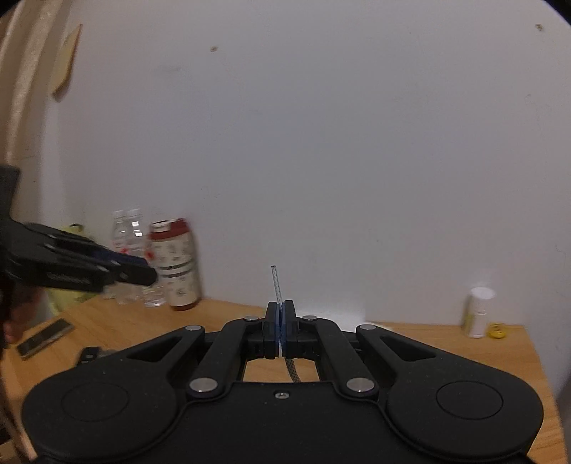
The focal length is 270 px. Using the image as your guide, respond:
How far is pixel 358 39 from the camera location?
0.30 m

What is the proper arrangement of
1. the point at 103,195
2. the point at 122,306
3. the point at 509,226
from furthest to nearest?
the point at 103,195 → the point at 122,306 → the point at 509,226

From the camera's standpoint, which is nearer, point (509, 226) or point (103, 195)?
point (509, 226)

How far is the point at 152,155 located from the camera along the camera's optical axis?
1.787ft

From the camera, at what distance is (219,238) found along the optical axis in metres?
0.52

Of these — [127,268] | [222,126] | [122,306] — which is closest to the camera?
[127,268]

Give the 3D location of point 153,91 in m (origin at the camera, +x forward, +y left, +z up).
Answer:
(0.488, 0.306, 0.362)

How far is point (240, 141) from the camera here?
1.445 ft

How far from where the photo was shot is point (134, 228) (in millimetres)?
532

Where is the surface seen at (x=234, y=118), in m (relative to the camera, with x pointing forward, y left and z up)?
(0.432, 0.091, 0.231)

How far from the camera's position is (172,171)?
52.9cm

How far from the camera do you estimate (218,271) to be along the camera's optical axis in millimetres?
551

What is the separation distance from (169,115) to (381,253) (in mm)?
509

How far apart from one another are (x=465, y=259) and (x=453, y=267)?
0.02 m

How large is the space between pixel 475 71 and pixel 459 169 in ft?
0.51

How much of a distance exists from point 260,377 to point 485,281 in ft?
1.20

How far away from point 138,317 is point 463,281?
2.061 ft

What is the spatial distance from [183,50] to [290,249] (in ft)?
1.59

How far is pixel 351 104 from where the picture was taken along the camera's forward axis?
0.34m

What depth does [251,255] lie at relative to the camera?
1.640ft

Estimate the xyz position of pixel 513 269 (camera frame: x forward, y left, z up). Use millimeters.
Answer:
(297, -352, -35)
